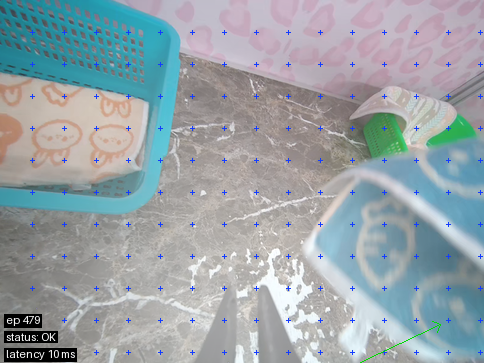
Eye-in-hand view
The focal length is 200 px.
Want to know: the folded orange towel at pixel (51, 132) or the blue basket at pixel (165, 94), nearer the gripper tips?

The blue basket

